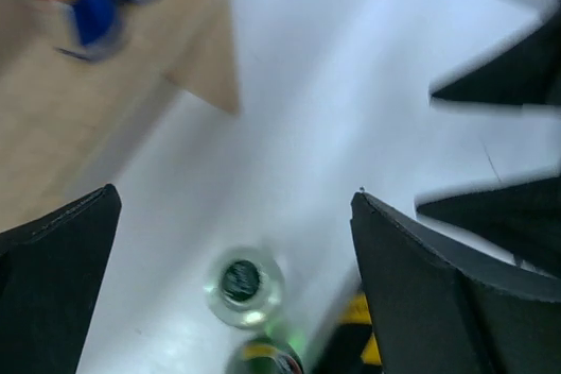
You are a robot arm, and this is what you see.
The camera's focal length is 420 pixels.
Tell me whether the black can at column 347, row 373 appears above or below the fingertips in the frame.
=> below
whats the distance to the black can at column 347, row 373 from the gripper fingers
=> approximately 26.9cm
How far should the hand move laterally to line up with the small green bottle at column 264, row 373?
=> right 1.6cm
